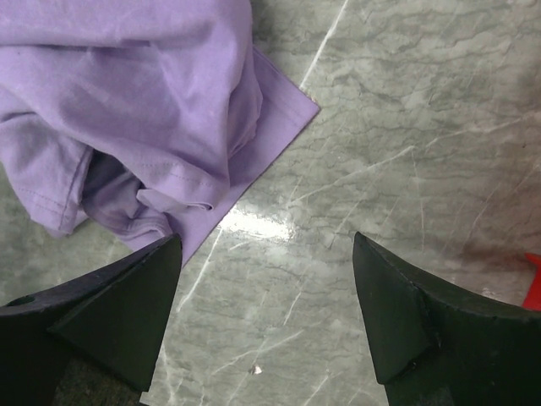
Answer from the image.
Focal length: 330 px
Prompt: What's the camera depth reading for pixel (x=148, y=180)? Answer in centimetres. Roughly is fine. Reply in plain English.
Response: It's roughly 19 cm from the lens.

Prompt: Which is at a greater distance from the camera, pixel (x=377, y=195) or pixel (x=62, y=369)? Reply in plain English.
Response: Probably pixel (x=377, y=195).

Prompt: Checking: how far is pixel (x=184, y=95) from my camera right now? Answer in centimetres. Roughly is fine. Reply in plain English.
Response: Looks like 20 cm.

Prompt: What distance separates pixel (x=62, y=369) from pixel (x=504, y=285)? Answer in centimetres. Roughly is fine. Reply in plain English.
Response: Around 24 cm, point to point.

